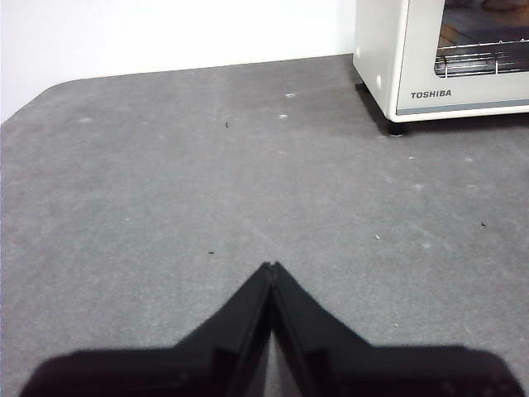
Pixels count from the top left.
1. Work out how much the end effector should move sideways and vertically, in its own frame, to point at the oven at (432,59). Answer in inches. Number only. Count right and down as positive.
[6.2, -2.7]
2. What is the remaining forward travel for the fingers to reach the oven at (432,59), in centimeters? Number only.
28.8
